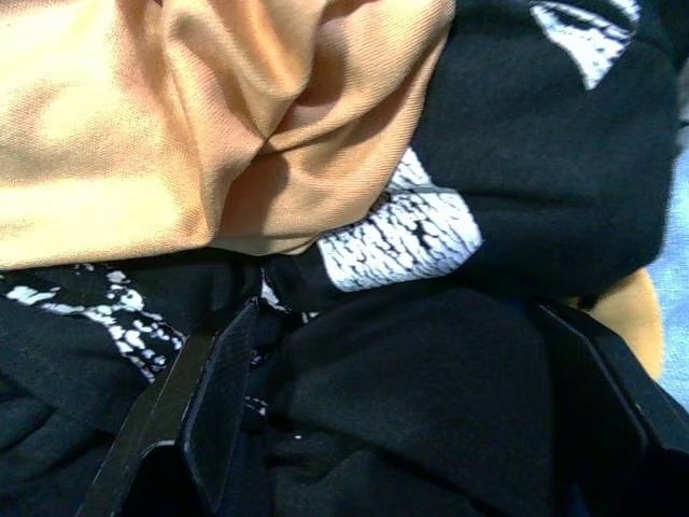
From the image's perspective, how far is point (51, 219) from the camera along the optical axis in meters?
0.091

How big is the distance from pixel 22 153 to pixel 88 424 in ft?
0.198

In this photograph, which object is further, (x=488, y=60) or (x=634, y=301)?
(x=634, y=301)

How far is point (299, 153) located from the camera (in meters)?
0.090

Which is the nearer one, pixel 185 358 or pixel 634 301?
pixel 185 358

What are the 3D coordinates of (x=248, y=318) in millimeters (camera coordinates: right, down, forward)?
(-23, 16, 103)

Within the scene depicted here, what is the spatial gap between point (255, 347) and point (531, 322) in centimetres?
6.9

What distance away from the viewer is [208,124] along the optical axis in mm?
76

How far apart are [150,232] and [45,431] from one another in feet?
0.200

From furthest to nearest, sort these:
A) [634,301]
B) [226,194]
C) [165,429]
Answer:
[634,301], [226,194], [165,429]

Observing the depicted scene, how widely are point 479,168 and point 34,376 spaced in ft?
0.358

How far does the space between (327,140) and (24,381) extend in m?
0.089

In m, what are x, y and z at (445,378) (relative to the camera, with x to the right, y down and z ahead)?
(0.021, 0.027, 0.092)

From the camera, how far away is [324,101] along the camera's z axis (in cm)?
8.4

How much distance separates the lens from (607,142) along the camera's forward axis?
0.293 feet

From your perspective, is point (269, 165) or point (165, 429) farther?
point (269, 165)

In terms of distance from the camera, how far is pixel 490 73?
8.7 centimetres

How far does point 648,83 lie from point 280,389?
0.348 ft

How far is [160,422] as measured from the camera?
0.067m

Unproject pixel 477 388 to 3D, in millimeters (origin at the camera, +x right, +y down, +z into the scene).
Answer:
(28, 28, 90)

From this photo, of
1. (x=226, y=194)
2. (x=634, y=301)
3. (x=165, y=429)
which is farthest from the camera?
(x=634, y=301)

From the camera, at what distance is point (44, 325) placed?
9.9 cm

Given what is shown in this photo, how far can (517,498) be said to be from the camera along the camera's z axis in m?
0.082
